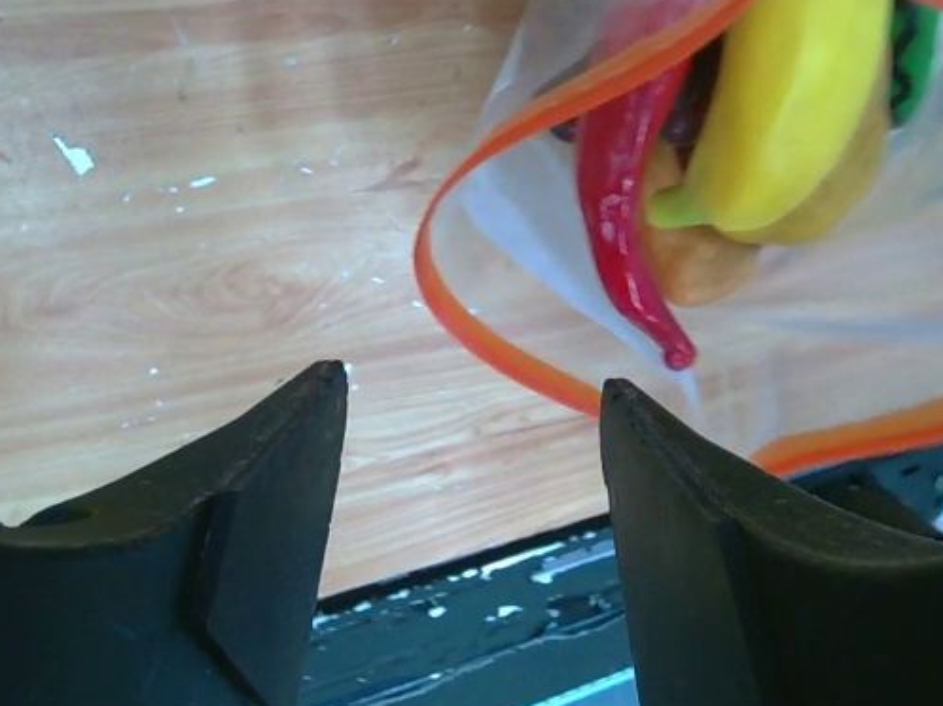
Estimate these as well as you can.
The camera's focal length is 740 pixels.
[request] In the direction the gripper is pointing, how far off is the yellow banana seen at [805, 53]?
Options: 30.3 cm | 61.6 cm | 7.4 cm | 15.0 cm
[reply] 7.4 cm
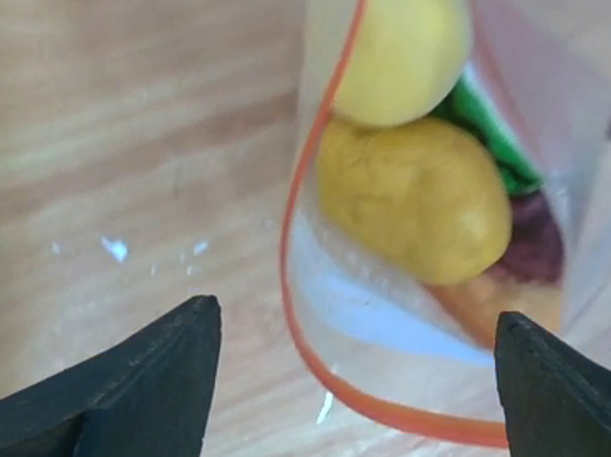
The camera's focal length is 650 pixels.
[request] In the direction the gripper is pointing, how far off is the round yellow fruit seen at [416, 192]?
Options: 8.2 cm | 4.3 cm | 15.3 cm
[reply] 8.2 cm
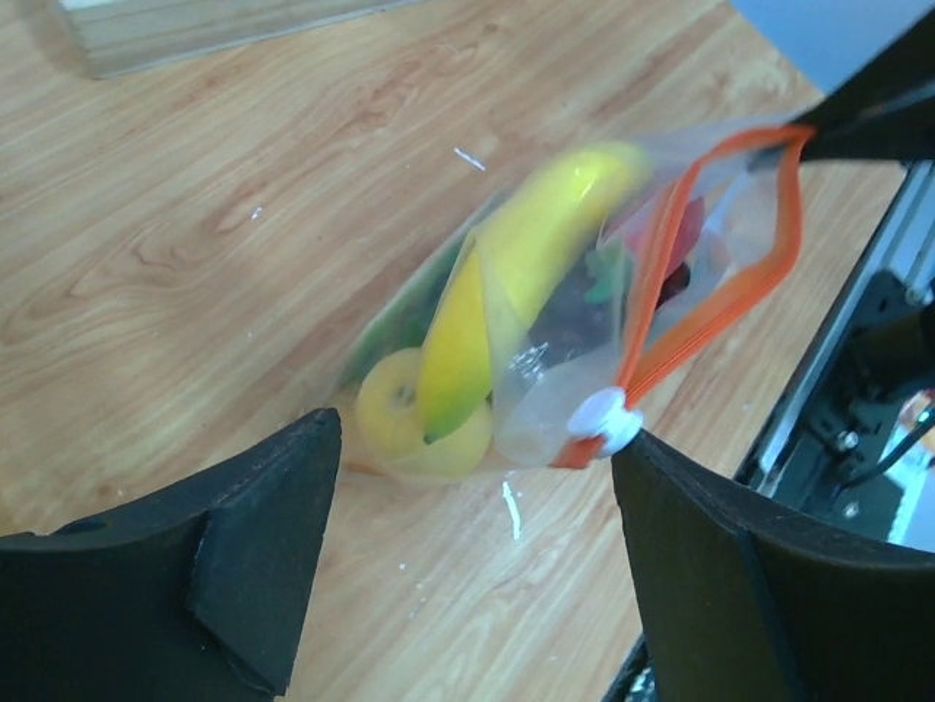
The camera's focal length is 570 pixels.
[request] In the direction the gripper is pointing, how far off is the yellow banana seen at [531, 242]?
Options: 2.5 cm | 6.1 cm | 9.4 cm | 3.9 cm
[reply] 9.4 cm
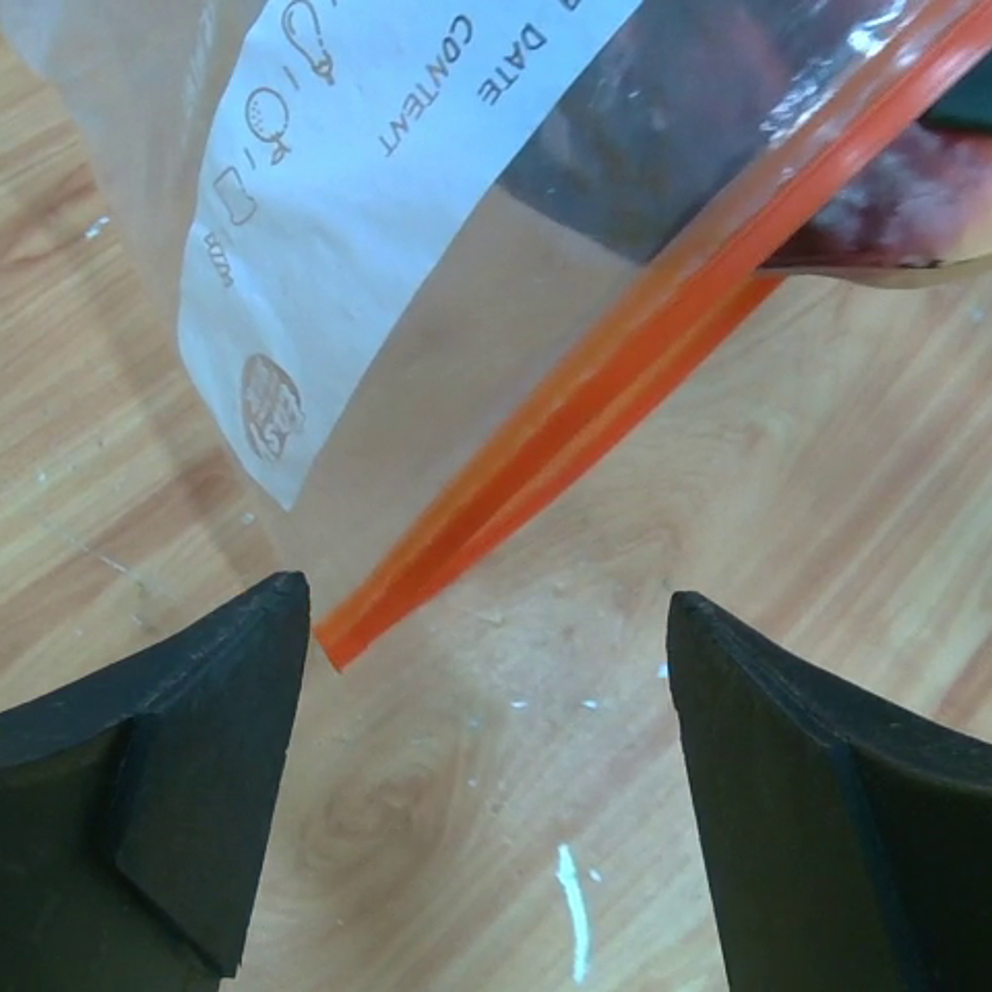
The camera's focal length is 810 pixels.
[request] In the direction the gripper is pointing, how far off is the bag seen at [443, 238]?
Options: 9.6 cm | 5.8 cm | 3.5 cm | 2.1 cm
[reply] 3.5 cm
